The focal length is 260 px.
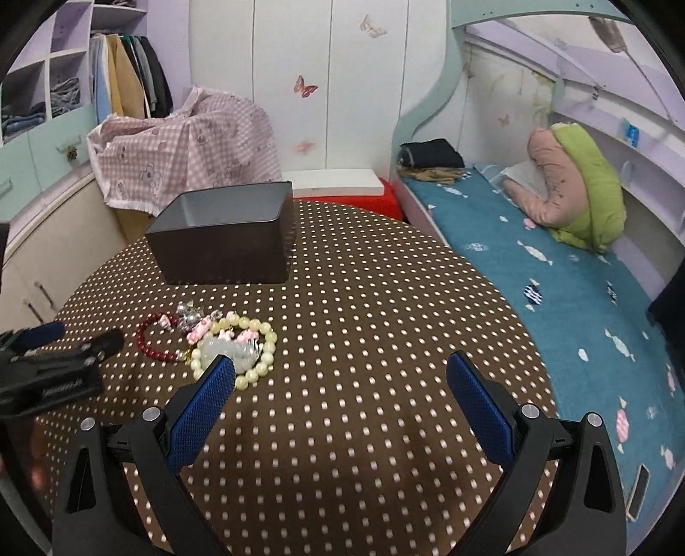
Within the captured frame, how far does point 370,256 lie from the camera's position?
28.6 centimetres

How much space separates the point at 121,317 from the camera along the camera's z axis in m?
0.212

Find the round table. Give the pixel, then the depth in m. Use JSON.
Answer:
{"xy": [385, 342], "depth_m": 0.203}

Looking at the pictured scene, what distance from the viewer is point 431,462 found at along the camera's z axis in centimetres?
13.1

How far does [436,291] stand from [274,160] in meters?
1.197

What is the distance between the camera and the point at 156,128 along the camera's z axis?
57.0 cm

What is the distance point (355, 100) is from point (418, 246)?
1.295 meters

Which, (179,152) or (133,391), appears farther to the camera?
(179,152)

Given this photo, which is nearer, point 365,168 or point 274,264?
point 274,264

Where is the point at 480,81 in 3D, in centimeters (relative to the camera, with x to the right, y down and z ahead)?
(86.0, -121.1, 104.5)

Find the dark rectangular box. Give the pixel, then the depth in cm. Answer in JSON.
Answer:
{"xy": [223, 244], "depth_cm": 21.9}

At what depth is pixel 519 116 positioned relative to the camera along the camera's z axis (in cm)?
116.7

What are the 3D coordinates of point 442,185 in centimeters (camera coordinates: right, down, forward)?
(54.2, -50.4, 120.8)

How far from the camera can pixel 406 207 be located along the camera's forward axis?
4.116 ft

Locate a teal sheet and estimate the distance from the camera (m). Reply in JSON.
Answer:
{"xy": [535, 257], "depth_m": 0.791}

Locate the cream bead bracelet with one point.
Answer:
(266, 355)

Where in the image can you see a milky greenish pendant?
(227, 353)

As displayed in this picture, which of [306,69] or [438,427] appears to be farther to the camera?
[306,69]

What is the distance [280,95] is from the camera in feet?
3.691

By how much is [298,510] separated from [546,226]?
4.616 feet

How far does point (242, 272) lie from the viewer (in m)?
0.241

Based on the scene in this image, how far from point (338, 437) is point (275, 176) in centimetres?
125.8

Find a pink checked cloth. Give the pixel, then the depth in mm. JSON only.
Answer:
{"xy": [184, 146], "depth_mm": 601}
